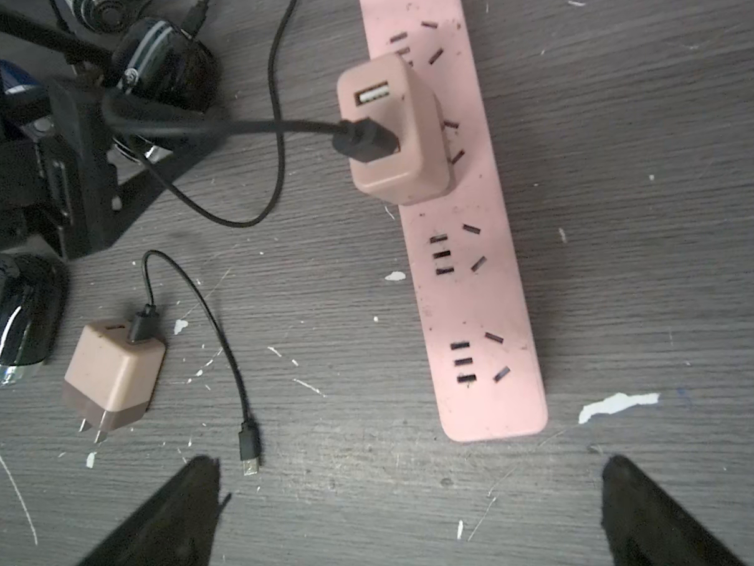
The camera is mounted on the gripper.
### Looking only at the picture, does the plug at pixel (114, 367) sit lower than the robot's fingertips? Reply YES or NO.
NO

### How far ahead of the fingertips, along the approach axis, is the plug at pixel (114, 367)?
roughly 0.111 m

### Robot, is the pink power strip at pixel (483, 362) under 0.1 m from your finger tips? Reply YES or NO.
YES

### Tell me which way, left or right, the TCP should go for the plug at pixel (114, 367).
left

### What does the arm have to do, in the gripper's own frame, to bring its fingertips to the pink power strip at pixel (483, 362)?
0.023 m right, 0.030 m down and 0.068 m forward

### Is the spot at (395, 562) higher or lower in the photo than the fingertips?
lower

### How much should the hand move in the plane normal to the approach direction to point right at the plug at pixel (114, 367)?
0.171 m left and 0.074 m down

